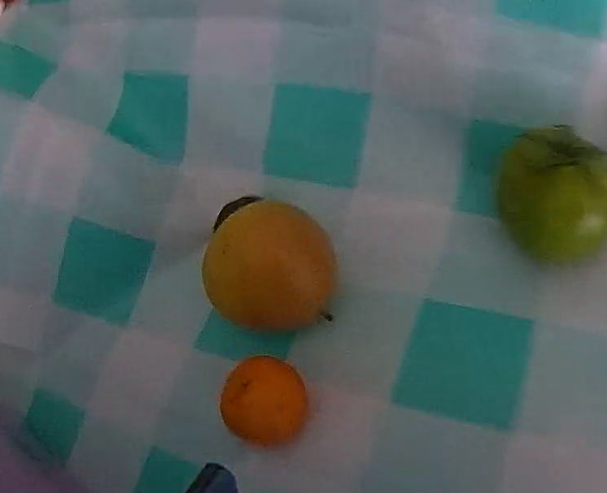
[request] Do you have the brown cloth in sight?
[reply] nope
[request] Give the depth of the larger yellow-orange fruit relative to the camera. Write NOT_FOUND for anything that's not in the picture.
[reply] The distance from the camera to the larger yellow-orange fruit is 8.8in.
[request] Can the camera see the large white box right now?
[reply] nope
